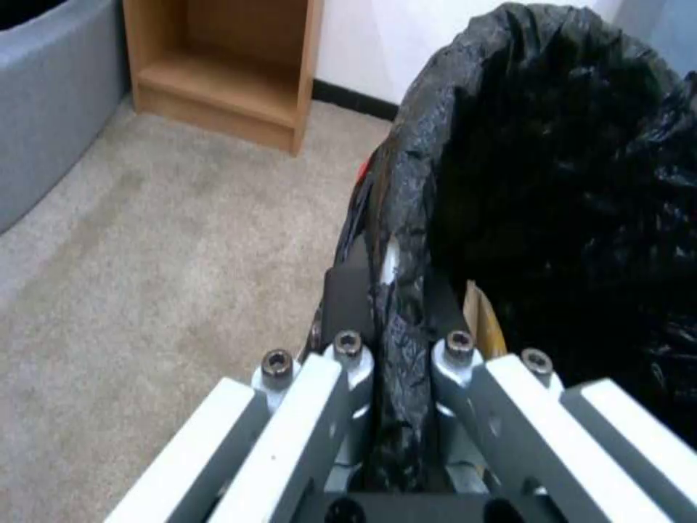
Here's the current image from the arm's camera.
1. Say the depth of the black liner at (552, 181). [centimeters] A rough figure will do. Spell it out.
Twenty-one centimetres
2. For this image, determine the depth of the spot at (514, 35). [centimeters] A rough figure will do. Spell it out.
Fifteen centimetres
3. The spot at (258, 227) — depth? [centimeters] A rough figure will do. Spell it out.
Sixty-nine centimetres
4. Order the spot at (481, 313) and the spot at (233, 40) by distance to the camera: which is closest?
The spot at (481, 313)
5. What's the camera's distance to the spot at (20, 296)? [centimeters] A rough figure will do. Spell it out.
Forty-nine centimetres
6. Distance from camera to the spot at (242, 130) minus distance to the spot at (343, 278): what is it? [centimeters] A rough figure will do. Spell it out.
Seventy-six centimetres
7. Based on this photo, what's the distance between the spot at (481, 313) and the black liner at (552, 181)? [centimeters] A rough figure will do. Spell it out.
Nine centimetres
